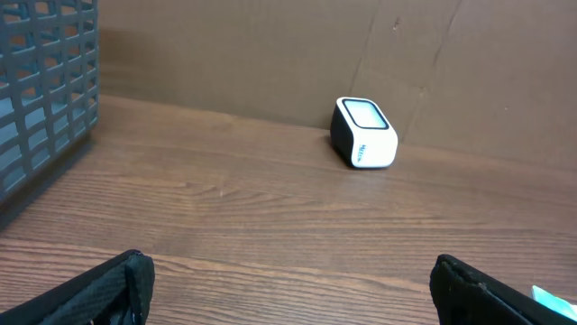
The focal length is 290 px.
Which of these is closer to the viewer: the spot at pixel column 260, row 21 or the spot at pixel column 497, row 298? spot at pixel column 497, row 298
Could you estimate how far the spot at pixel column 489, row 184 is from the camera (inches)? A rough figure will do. 21
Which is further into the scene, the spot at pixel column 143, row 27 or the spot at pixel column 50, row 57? spot at pixel column 143, row 27
